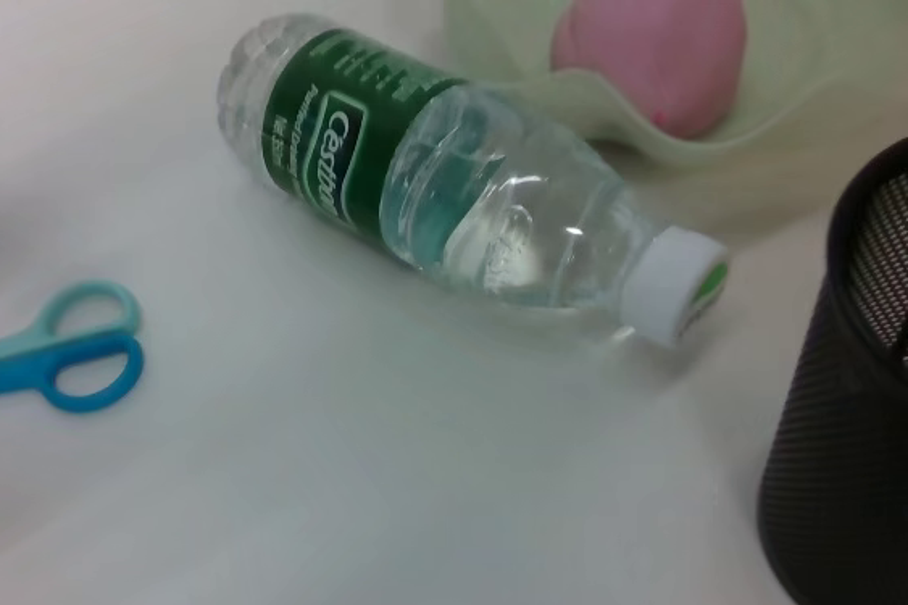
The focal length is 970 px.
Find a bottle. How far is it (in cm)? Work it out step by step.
Location: (462, 181)
Endpoints: (428, 273), (510, 103)
Apparent size = sqrt((510 - 428)**2 + (273 - 103)**2) = 189 px
True size ~ 5.6 cm
Distance = focal length * true size / apparent size = 970 * 5.6 / 189 = 28.7 cm
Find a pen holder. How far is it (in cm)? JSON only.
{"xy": [834, 488], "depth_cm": 20.8}
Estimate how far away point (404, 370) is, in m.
0.312
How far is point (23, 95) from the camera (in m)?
0.422
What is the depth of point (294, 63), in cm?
31.5
